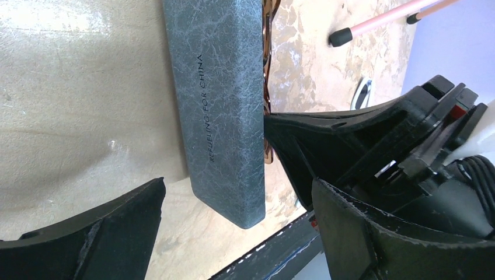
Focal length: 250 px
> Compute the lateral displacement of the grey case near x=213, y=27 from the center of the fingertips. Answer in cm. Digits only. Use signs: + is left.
1.0
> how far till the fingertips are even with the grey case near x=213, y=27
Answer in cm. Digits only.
4.4
